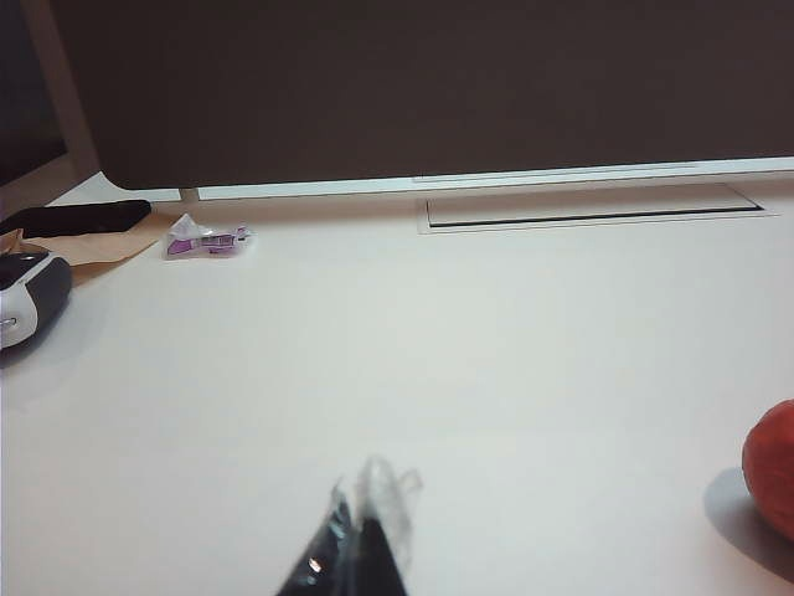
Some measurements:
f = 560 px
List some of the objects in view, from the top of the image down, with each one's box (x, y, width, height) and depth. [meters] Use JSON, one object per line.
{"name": "dark brown panel", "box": [52, 0, 742, 187], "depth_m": 0.679}
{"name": "brown paper", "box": [25, 212, 151, 55], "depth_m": 0.618}
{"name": "black and white device", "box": [0, 252, 72, 97], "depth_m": 0.446}

